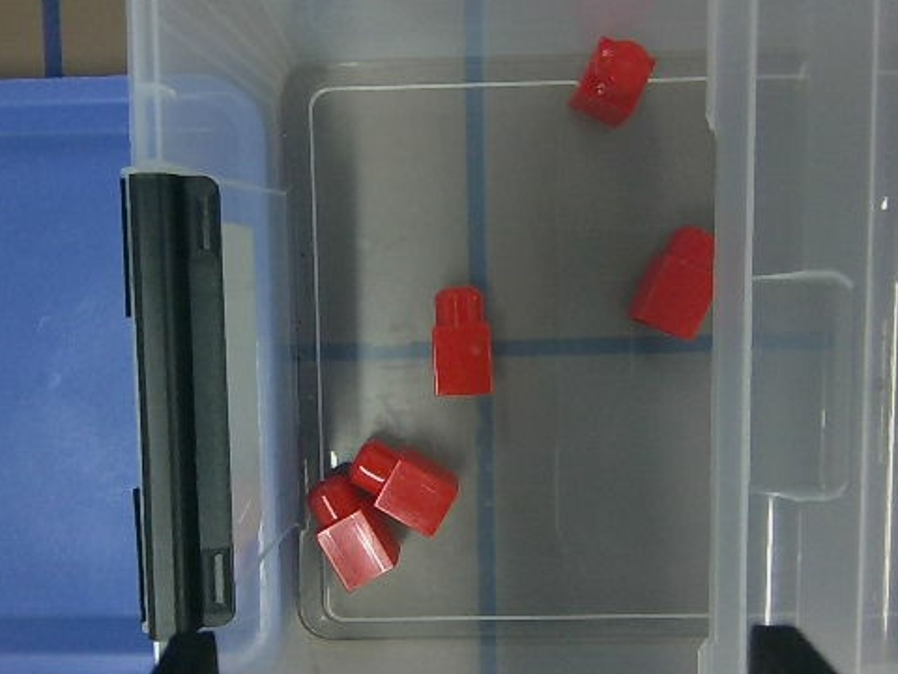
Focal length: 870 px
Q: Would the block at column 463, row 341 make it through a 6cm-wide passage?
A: Yes
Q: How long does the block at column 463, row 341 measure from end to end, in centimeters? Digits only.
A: 5.9
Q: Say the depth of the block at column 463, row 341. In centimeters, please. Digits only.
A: 45.6
